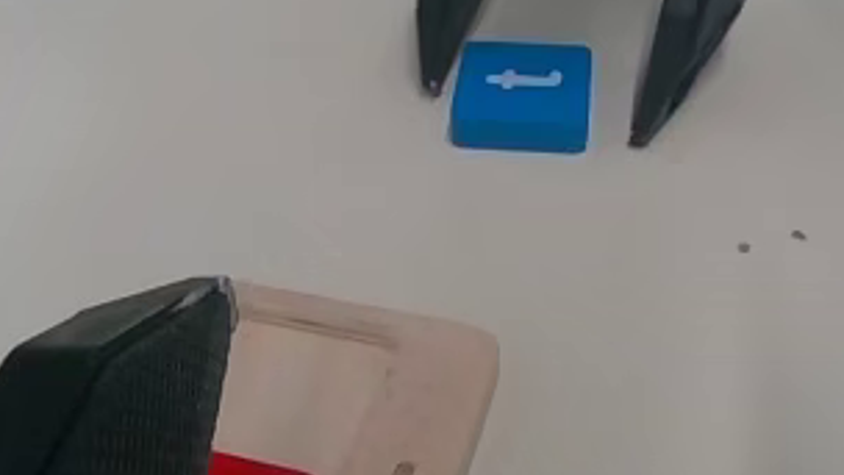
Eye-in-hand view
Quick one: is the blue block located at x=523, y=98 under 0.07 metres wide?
Yes

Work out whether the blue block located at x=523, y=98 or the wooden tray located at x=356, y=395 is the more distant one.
The blue block, by depth.

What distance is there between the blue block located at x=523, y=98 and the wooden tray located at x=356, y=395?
Looks like 0.086 metres.

